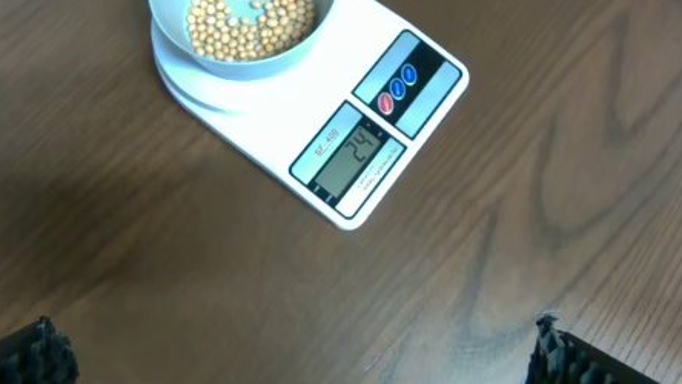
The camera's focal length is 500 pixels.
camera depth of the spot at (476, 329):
13 in
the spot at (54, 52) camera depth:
15 in
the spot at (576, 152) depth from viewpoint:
15 in
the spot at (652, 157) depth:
15 in
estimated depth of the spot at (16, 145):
14 in
